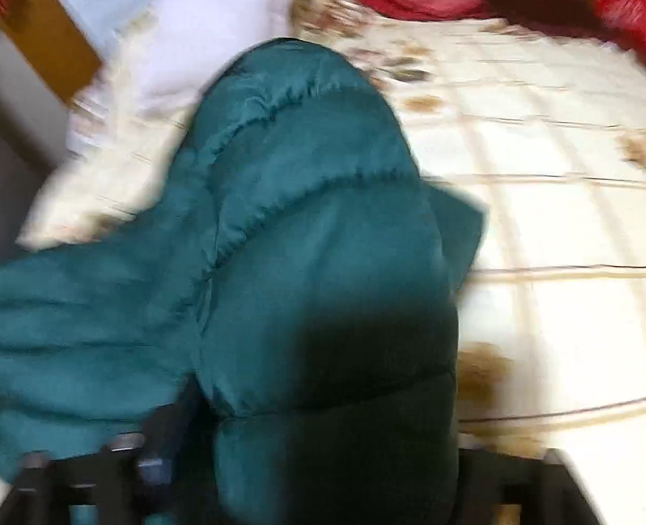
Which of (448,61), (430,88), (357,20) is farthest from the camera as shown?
(357,20)

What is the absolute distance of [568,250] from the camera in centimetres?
18.4

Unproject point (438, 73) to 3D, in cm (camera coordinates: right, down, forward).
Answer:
(16.4, -26.2, 37.8)

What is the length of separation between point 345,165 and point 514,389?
0.15 meters

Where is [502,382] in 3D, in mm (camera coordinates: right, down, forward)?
(102, 63, 153)

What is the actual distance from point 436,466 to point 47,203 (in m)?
0.83

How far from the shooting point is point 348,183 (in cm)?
11.4

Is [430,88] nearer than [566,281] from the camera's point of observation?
No

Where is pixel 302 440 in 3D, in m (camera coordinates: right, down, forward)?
(-0.004, 0.044, 0.073)

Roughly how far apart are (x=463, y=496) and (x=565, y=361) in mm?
145

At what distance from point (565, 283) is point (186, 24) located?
2.815ft

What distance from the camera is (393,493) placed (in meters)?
0.06

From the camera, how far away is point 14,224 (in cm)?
95.1

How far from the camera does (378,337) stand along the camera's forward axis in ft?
0.28

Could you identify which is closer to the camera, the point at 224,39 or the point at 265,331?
the point at 265,331

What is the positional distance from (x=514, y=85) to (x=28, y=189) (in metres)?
1.73

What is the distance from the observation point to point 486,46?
16.34 inches

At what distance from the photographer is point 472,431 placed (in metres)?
0.14

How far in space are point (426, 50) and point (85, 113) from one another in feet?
3.13

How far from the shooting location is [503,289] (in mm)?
185

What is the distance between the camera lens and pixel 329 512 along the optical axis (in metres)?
0.06

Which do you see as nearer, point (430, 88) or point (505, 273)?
point (505, 273)

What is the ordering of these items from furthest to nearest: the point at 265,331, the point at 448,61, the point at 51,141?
the point at 51,141 → the point at 448,61 → the point at 265,331
